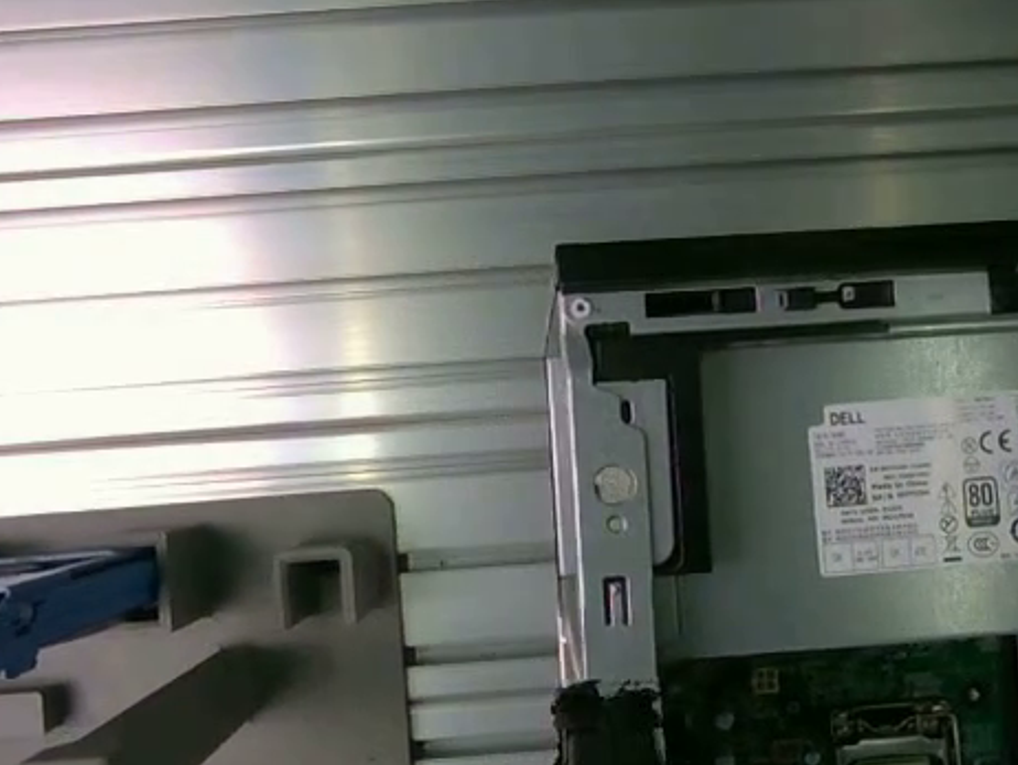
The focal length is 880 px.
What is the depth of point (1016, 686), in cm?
35.2
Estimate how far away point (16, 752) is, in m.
0.355
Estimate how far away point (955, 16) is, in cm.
38.3
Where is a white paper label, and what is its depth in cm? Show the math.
Pixel: (997, 475)
Edge pixels: (958, 397), (972, 561)
Size in pixels = √((972 - 958)² + (561 - 397)²) = 165 px
Real size ≈ 4.1 cm
Distance from the camera = focal length × real size / size in pixels = 880 × 4.1 / 165 = 21.9 cm
